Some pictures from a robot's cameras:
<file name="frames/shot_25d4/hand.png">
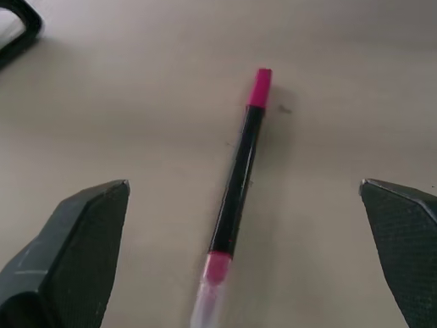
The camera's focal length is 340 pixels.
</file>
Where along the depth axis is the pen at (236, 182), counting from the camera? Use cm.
14.5 cm.

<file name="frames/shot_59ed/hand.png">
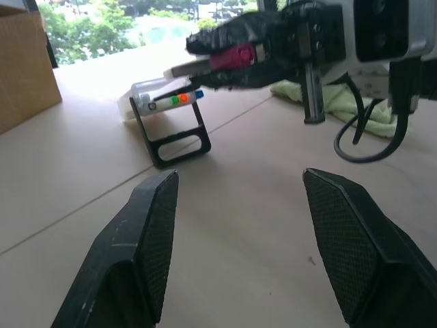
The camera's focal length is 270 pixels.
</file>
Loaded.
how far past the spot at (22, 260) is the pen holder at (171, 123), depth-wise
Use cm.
17.3 cm.

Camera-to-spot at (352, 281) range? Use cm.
6.8 cm.

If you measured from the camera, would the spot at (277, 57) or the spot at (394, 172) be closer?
The spot at (277, 57).

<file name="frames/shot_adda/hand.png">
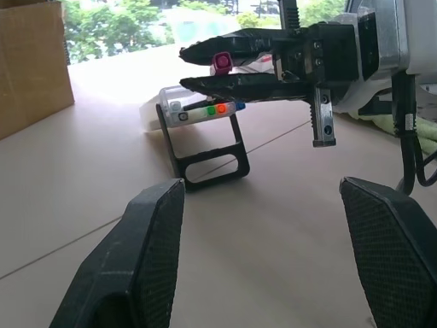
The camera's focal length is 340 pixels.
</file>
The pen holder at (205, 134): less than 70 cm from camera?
Yes.

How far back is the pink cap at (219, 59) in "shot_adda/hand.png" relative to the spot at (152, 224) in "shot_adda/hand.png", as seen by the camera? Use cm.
15.0 cm.

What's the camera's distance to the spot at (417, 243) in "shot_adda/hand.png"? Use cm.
6.3 cm.

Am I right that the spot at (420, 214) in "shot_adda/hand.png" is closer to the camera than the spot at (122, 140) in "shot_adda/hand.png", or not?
Yes.

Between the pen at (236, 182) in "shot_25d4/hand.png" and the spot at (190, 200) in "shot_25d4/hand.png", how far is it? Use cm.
2.2 cm.

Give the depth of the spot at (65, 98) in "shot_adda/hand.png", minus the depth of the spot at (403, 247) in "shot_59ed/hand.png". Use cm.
42.3 cm.

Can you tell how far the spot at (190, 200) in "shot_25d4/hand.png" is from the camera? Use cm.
14.7 cm.

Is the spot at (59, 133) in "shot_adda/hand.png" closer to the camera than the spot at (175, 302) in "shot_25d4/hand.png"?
No.

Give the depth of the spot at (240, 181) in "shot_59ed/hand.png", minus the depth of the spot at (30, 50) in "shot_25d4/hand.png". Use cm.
8.3 cm.

